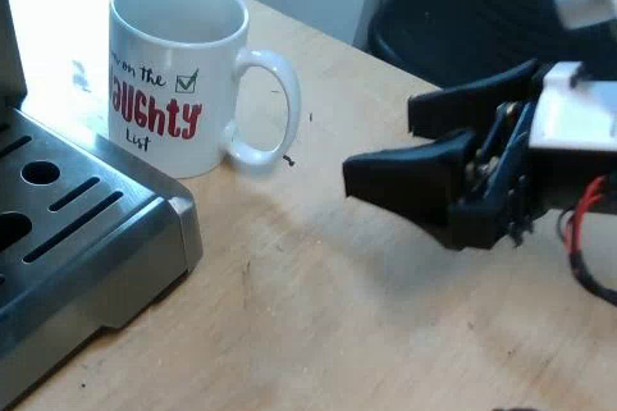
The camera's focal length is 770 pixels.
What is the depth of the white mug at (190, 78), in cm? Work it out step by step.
Physical size ≈ 11.0 cm
Edges: (109, 78), (296, 78)
Size in pixels = 296 - 109 = 187 px
Depth = focal length × physical size / size in pixels = 770 × 11.0 / 187 = 45.3 cm
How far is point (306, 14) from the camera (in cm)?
137.0
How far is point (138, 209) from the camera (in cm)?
38.2
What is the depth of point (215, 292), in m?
0.430
